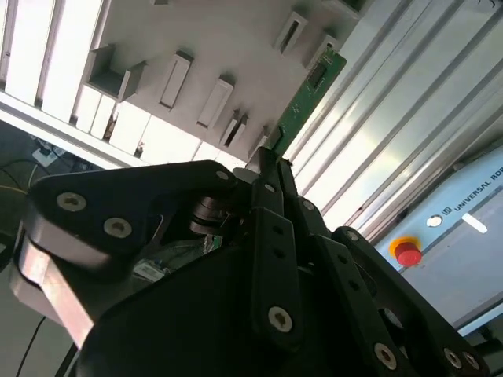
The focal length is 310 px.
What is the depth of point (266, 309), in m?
0.065
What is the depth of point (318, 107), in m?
0.335
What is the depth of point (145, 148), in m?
0.370
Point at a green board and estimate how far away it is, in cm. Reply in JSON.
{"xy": [325, 71], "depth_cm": 15.5}
